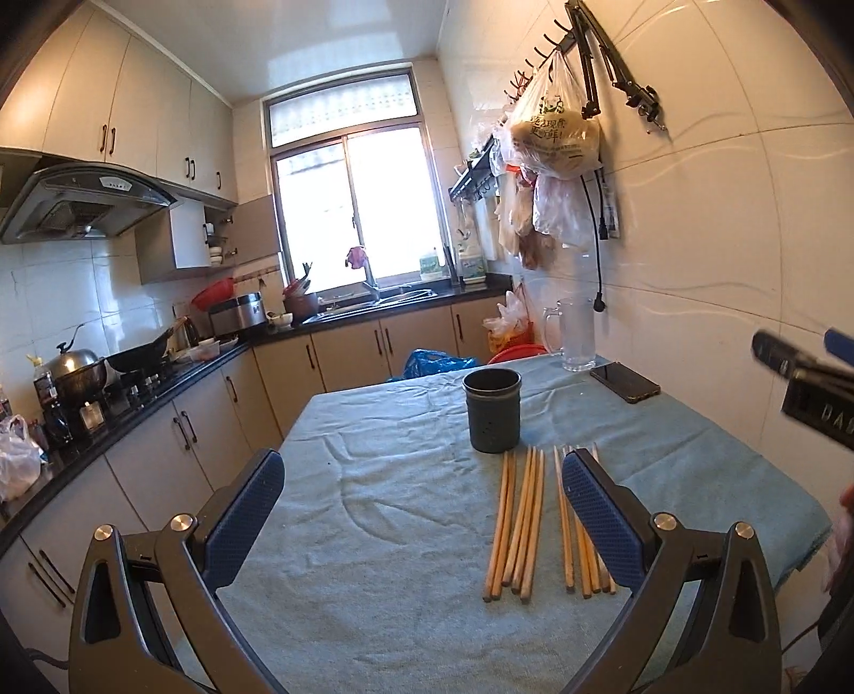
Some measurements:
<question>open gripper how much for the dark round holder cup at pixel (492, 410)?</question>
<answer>2.9 inches.</answer>
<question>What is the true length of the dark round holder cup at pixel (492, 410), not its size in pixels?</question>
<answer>5.0 inches.</answer>
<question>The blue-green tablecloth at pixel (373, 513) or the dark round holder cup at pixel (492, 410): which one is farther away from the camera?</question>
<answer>The dark round holder cup.</answer>
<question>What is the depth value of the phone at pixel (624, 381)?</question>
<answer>21.5 inches.</answer>
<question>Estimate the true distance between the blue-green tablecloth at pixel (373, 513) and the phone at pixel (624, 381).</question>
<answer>19.8 inches.</answer>
